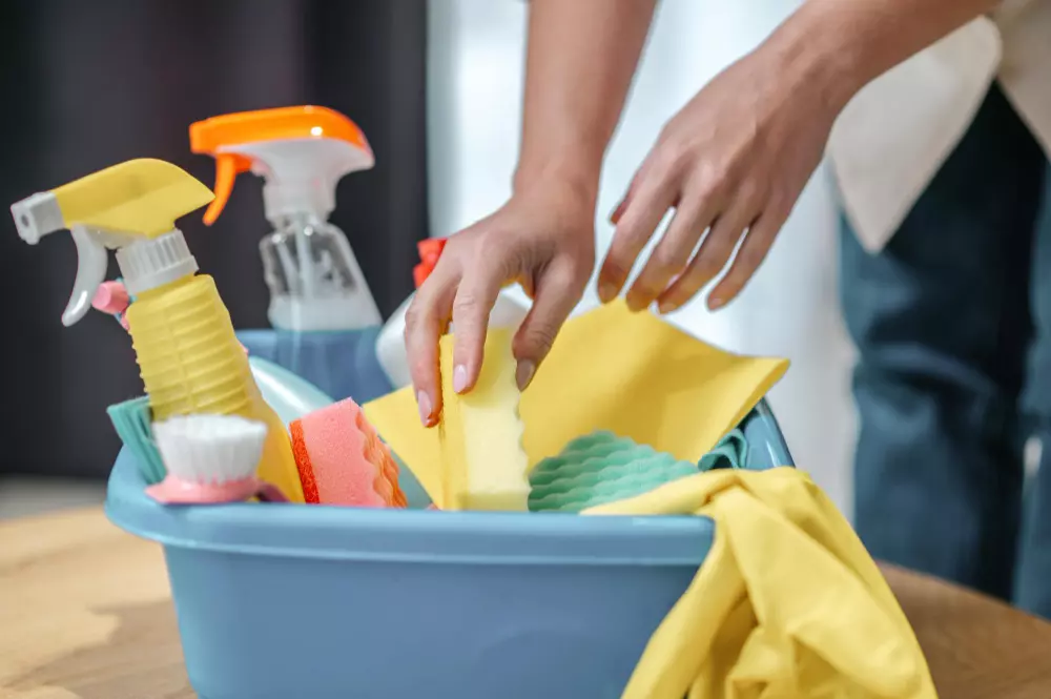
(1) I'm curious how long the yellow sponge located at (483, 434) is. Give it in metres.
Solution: 0.090 m
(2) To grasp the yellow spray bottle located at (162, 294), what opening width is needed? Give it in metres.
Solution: 0.092 m
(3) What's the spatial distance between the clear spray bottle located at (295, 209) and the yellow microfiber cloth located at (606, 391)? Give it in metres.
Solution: 0.295 m
